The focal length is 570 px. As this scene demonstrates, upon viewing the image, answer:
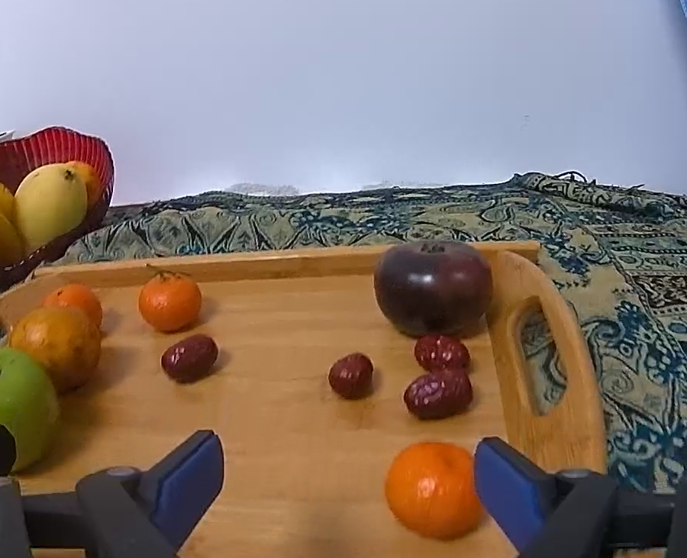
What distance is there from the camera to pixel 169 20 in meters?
0.65

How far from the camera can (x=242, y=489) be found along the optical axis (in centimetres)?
23.0

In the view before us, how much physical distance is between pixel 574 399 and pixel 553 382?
0.04 meters

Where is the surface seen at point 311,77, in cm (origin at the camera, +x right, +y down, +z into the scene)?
(-3.9, -24.6, 66.5)

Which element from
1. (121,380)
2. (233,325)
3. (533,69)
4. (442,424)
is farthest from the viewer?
(533,69)

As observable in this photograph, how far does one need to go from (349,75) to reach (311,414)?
19.68 inches

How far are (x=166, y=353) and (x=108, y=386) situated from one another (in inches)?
1.77

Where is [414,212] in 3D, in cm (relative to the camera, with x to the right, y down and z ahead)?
(6.7, -6.4, 54.0)

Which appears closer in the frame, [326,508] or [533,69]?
[326,508]

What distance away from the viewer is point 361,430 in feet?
0.84

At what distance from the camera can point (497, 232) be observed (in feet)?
1.54

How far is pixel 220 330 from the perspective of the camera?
1.138ft

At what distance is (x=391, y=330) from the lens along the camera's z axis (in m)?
0.33

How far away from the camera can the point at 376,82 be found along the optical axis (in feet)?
2.16

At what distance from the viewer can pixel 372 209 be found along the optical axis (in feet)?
1.83

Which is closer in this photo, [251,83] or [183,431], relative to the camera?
[183,431]

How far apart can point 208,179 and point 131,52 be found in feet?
0.67

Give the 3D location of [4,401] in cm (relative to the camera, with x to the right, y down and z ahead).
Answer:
(-15.7, 5.4, 22.5)

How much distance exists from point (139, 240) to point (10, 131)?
1.449 ft

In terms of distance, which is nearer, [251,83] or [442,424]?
[442,424]

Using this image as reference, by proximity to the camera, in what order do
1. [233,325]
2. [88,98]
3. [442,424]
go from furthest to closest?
[88,98]
[233,325]
[442,424]

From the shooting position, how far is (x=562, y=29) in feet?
1.97
